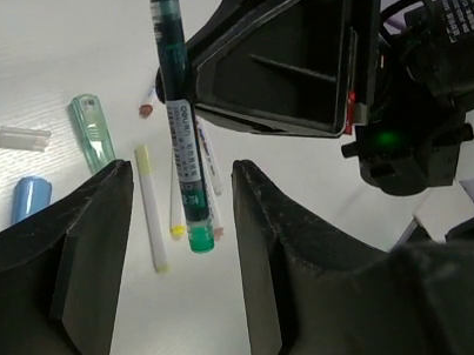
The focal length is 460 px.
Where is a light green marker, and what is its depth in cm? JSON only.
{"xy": [92, 132], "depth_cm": 42.6}
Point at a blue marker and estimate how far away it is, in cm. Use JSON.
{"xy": [31, 196], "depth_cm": 35.9}
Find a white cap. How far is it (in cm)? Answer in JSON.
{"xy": [24, 139], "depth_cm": 39.1}
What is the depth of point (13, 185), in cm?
36.8
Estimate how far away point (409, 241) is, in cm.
64.8
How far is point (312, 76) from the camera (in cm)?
19.5
